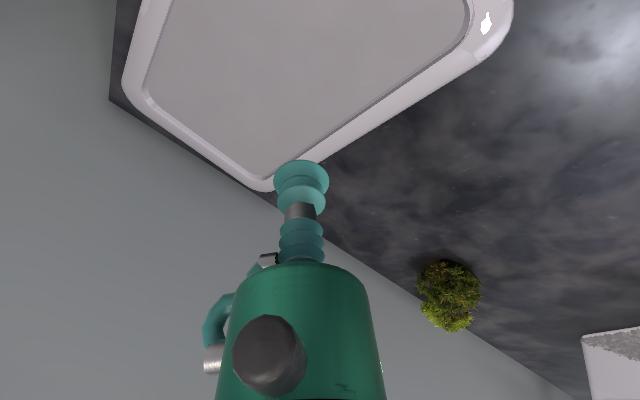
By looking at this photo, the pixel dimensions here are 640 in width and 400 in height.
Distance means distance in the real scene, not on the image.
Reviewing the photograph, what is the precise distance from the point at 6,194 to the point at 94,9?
24.5 cm

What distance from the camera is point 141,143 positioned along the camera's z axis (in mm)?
311

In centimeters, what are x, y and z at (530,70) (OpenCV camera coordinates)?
(13.1, -8.1, 17.3)

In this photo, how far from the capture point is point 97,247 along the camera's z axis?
0.839 feet

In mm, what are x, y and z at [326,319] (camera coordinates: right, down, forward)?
(1, 26, 61)

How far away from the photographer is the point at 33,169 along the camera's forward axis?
9.75 inches

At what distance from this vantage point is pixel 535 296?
0.383m

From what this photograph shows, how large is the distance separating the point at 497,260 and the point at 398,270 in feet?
0.442

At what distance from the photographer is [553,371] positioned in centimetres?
61.2

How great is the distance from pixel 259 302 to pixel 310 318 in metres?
0.013

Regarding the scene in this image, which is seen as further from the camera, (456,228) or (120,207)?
(456,228)

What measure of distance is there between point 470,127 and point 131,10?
27.2cm

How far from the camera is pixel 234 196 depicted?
1.173ft

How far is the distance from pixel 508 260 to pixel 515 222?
0.079 metres

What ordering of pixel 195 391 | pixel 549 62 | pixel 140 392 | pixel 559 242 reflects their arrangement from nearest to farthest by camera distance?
pixel 549 62 → pixel 140 392 → pixel 195 391 → pixel 559 242

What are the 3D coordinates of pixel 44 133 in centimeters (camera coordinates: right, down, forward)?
(-25.9, -6.3, 26.2)

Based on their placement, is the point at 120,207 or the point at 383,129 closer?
the point at 383,129

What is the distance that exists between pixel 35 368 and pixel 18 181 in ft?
0.501

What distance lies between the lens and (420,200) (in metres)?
0.292

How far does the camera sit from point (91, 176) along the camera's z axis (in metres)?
0.272

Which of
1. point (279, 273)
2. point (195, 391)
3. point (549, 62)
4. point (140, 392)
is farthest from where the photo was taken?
point (195, 391)

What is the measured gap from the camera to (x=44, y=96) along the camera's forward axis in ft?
0.891

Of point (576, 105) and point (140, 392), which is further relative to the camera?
point (140, 392)
